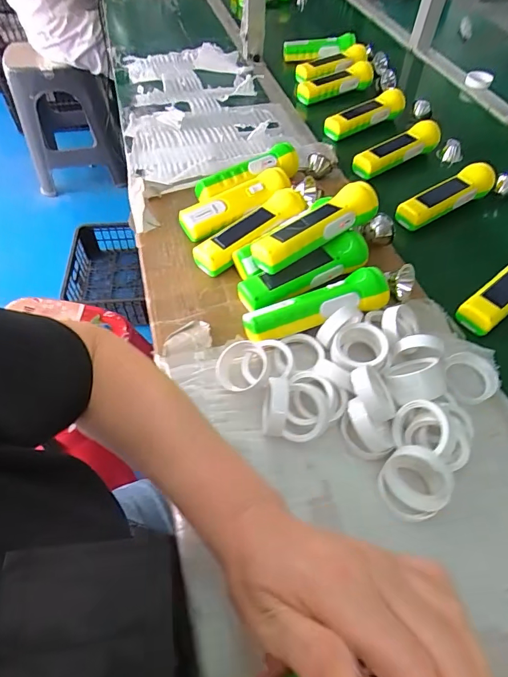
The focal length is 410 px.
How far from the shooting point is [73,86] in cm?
134.8

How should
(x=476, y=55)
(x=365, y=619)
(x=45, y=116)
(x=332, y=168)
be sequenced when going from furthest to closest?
(x=45, y=116) → (x=476, y=55) → (x=332, y=168) → (x=365, y=619)

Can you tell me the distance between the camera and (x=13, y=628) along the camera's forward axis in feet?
0.51

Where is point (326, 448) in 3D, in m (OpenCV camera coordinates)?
(0.068, 0.102, 0.379)

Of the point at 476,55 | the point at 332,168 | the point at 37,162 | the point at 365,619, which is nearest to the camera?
the point at 365,619

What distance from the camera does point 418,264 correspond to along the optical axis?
0.59 meters

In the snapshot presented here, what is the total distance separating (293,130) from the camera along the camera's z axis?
68.0cm

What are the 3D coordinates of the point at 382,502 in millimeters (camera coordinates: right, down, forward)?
(110, 140, 350)

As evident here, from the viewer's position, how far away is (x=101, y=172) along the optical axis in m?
1.72

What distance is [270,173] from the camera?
55.4cm

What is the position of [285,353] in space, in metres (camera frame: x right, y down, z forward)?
(0.031, 0.015, 0.409)

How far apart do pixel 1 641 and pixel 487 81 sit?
922mm

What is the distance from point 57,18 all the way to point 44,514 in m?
1.36

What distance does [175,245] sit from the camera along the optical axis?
21.74 inches

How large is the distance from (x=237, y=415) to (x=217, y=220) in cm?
26.8

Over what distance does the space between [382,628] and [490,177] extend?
21.98 inches

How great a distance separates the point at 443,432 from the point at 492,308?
181 mm

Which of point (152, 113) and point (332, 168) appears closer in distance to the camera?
point (332, 168)

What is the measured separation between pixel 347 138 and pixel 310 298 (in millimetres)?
374

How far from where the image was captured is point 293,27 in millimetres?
979

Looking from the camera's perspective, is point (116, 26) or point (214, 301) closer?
point (214, 301)

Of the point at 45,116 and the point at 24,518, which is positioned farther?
the point at 45,116

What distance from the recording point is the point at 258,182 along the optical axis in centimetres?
54.8
